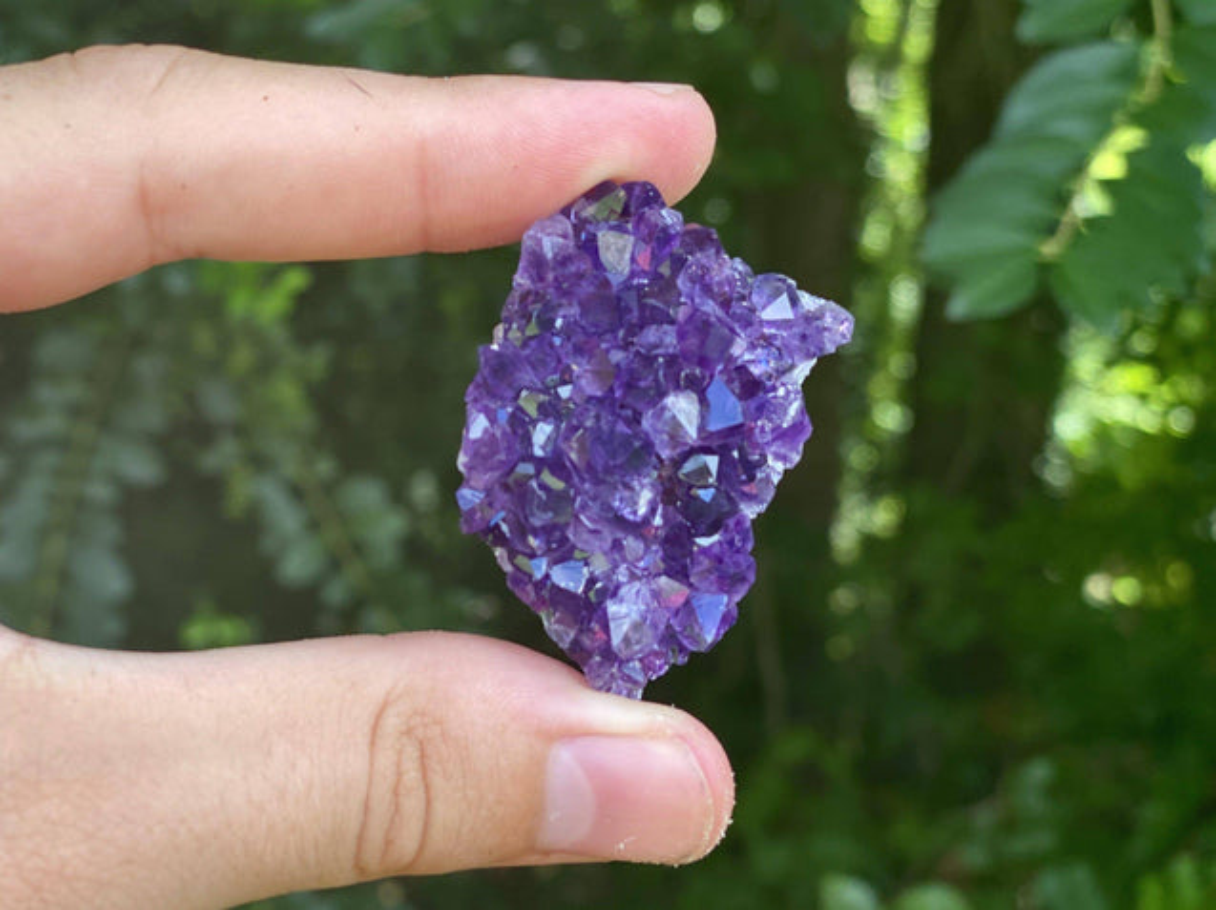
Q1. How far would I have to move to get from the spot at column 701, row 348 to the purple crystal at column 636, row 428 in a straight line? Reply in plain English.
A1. Best guess: 0.9cm.

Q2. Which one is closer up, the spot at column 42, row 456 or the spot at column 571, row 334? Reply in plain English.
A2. The nearer one is the spot at column 571, row 334.

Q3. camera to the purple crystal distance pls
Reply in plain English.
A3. The depth is 17.4cm.

